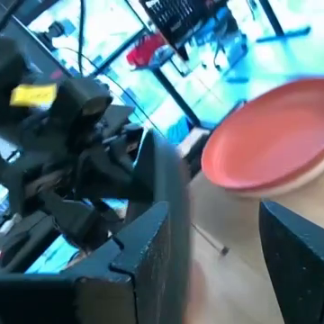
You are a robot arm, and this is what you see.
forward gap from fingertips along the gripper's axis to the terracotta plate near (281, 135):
10.5 in
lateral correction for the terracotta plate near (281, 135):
Right
